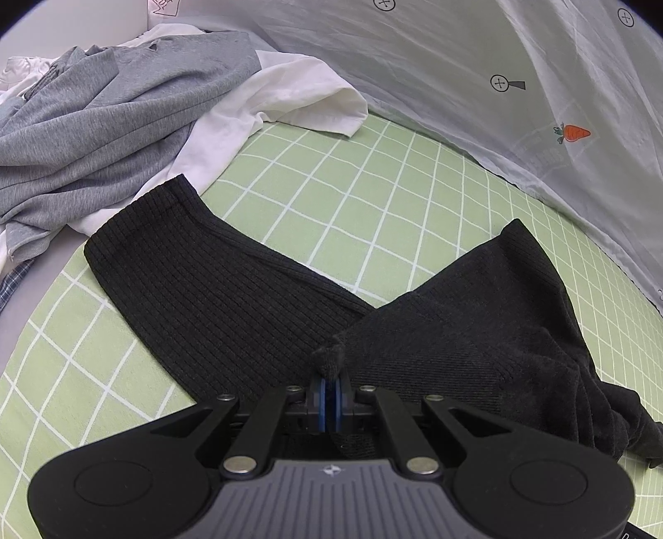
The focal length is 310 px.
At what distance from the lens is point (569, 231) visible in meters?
0.367

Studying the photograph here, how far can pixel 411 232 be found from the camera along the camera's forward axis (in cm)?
26.1

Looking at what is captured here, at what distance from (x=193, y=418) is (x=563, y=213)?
1.789ft

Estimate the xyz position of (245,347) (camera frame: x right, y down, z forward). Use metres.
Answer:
(-0.050, 0.026, 0.175)

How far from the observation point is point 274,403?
0.093 m

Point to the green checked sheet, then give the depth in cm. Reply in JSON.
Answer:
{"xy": [373, 198], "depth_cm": 27.2}

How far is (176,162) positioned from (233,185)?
2.14 inches

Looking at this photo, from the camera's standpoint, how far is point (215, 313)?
18.2cm

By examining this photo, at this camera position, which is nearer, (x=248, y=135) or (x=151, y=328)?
(x=151, y=328)

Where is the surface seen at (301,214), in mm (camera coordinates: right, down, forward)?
(-23, -71, 242)

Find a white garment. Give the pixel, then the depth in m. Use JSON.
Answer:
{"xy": [290, 95], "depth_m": 0.281}

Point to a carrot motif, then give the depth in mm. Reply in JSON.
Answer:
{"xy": [571, 132], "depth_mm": 298}

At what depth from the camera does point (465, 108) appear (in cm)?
34.5

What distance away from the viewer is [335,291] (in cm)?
20.2

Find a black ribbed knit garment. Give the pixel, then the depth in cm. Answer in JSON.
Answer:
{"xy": [214, 286], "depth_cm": 19.0}

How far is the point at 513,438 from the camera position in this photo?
63 millimetres

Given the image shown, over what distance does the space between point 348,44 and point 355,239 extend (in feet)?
1.014

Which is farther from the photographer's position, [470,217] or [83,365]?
[470,217]

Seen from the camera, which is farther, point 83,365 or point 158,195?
point 158,195

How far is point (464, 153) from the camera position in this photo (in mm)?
375

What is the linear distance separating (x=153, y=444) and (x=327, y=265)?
0.583ft
